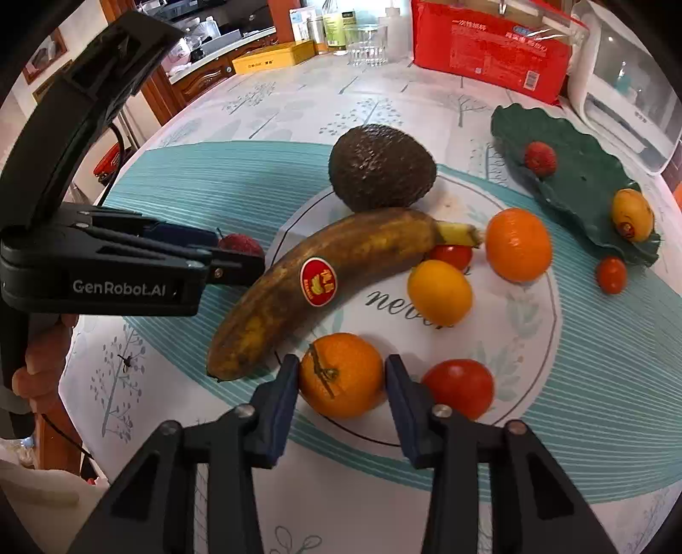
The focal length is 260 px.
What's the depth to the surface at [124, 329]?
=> The camera is 16.4 cm from the surface at [124, 329].
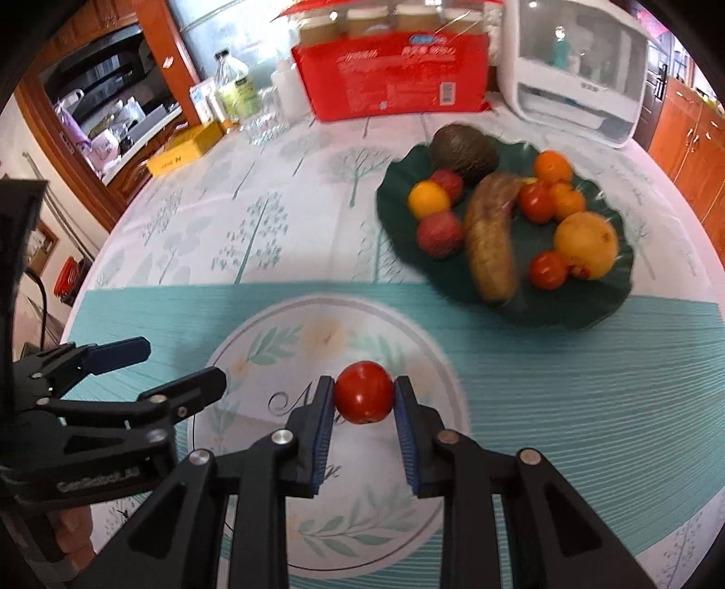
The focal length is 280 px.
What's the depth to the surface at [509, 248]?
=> The camera is 15.9 cm from the surface at [509, 248].
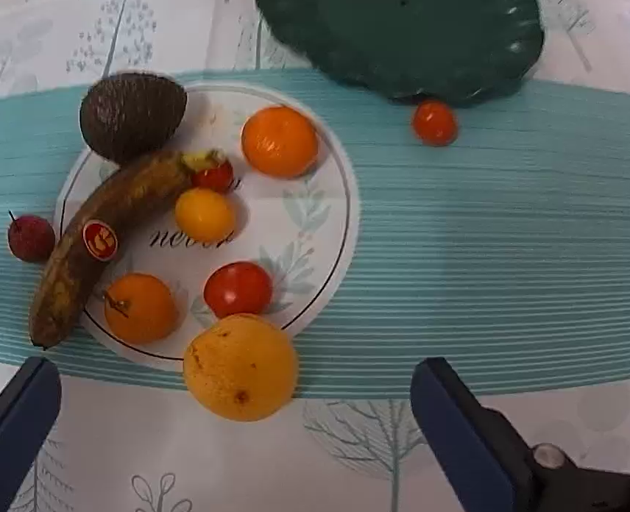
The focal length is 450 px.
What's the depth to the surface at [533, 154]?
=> The camera is 28.8 cm from the surface at [533, 154].
